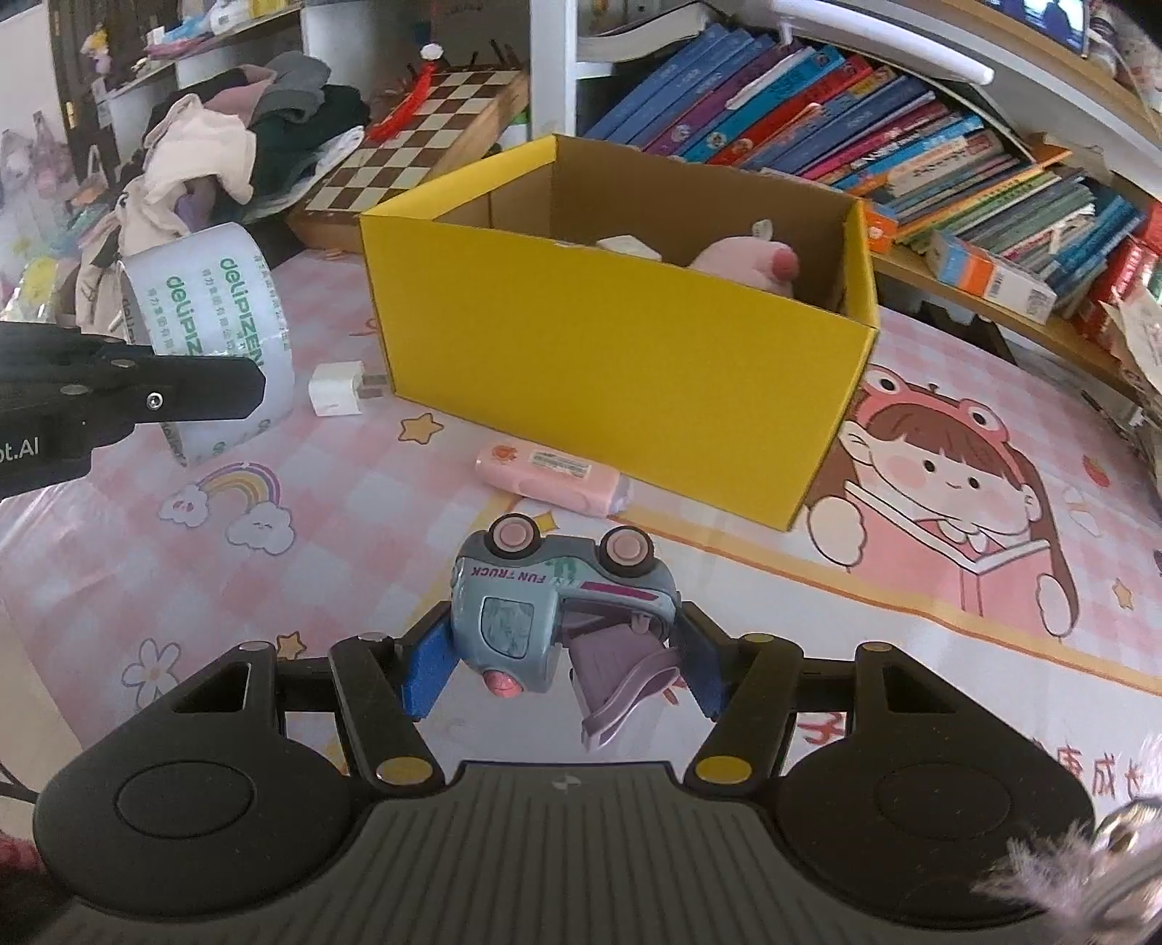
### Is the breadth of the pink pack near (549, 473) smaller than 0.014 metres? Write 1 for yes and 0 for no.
0

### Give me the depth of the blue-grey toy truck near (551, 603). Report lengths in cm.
Around 11.8 centimetres.

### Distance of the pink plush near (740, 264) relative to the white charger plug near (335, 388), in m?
Close to 0.251 metres.

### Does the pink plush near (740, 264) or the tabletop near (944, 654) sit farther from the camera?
The pink plush.

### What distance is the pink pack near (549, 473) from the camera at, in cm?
I'd estimate 25.1 centimetres.

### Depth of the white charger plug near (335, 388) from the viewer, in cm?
It's 28.8 centimetres away.

